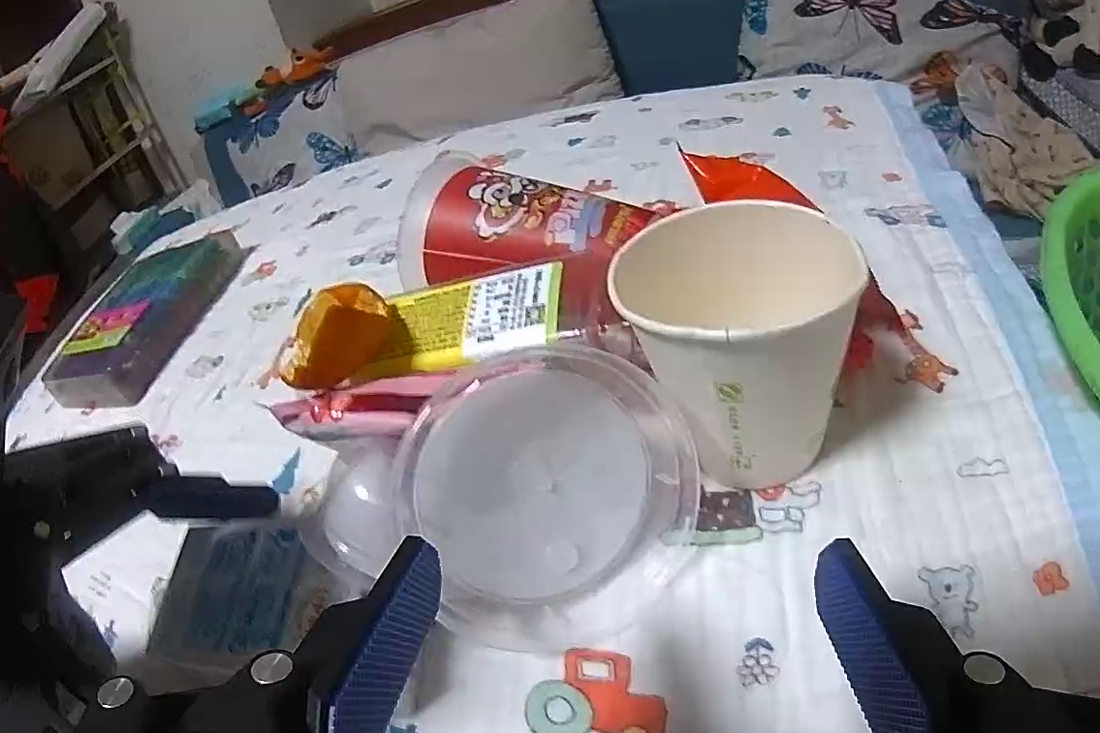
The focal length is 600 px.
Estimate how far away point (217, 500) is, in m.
0.187
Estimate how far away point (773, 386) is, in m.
0.166
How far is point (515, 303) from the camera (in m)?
0.215
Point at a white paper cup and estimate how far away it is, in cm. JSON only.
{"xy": [738, 299], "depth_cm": 19.8}
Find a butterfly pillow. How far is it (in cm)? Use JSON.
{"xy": [813, 15], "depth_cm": 95.0}
